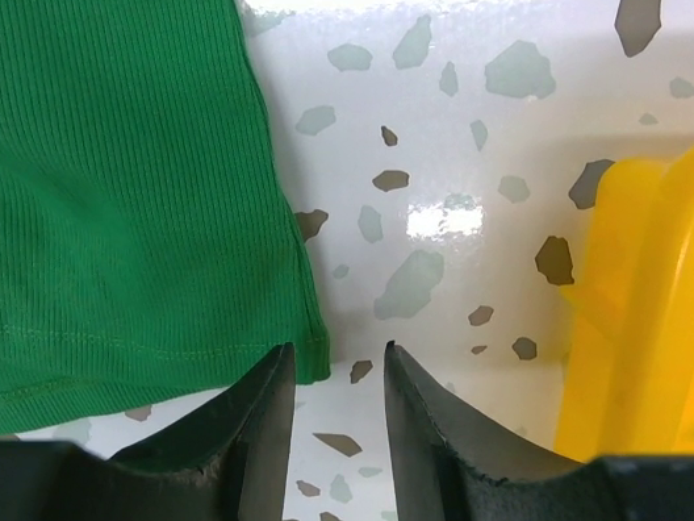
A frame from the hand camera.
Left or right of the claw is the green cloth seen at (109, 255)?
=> left
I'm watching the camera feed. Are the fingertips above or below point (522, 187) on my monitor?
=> below
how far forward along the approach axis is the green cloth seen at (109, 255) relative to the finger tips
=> 2.4 cm
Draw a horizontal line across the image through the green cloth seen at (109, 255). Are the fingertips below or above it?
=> below
